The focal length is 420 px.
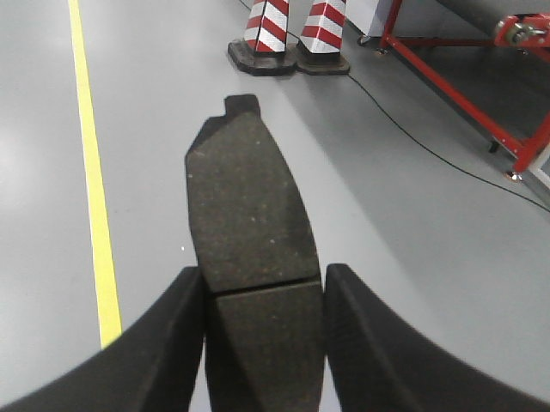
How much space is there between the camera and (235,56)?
2.460 metres

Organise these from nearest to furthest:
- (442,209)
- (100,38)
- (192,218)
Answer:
(192,218)
(442,209)
(100,38)

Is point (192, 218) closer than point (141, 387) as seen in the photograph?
No

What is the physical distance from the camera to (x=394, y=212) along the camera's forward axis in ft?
5.837

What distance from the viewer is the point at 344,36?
3.086m

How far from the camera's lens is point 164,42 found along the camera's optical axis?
99.42 inches

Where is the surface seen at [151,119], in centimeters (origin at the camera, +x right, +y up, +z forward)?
(-51.5, 30.8, 193.8)

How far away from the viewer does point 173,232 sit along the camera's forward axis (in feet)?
4.859

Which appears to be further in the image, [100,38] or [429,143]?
[100,38]

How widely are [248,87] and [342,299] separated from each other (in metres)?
2.269

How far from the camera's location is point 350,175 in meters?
1.913

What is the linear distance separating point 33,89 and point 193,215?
2.147 m

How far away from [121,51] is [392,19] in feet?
5.675

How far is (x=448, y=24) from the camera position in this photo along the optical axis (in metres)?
3.062

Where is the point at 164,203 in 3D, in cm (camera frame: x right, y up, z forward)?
(-37.1, -6.2, 157.1)

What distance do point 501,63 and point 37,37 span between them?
3063mm

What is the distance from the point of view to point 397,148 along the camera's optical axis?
7.025ft

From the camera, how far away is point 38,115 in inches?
71.62

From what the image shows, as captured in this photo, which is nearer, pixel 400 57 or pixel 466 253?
pixel 466 253

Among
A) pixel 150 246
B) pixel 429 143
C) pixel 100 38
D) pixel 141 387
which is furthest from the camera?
pixel 100 38

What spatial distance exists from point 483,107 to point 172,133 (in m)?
1.881

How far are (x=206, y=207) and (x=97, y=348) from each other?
3.775ft

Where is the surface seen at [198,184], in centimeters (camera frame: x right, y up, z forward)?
(-2.0, 0.1, 12.7)
